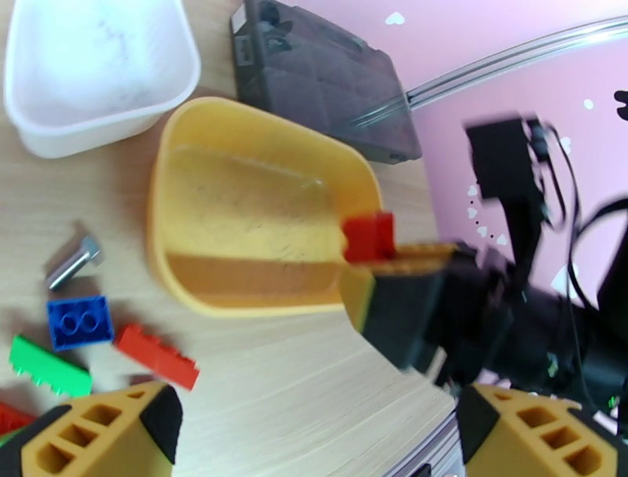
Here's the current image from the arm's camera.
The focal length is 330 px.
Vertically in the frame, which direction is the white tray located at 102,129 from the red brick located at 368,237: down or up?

Up.

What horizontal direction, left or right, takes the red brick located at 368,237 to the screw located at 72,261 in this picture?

Left.

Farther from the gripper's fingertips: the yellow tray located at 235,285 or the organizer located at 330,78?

The organizer.

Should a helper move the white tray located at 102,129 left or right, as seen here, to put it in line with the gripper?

Right.

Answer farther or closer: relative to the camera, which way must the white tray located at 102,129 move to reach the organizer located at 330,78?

Farther.

